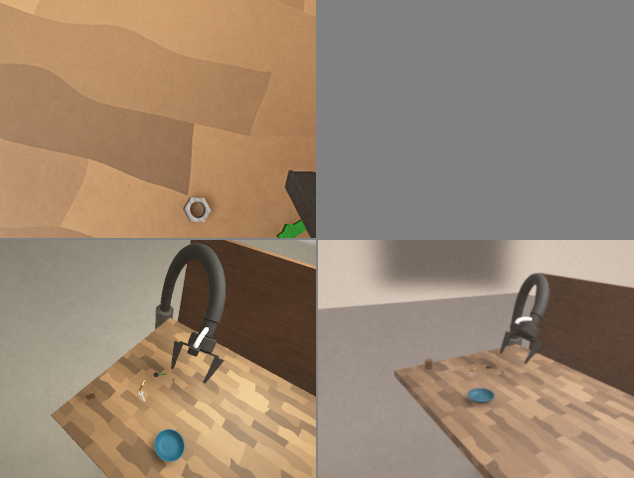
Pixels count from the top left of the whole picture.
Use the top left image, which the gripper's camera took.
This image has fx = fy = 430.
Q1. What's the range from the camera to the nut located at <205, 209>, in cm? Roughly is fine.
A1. 19cm

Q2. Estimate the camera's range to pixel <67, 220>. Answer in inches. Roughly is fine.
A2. 7in

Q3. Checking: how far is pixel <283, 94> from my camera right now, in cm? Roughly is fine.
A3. 20cm

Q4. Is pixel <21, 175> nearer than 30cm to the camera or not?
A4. yes

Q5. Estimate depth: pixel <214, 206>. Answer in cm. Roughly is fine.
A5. 19cm

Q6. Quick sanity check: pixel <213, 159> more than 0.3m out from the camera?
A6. no

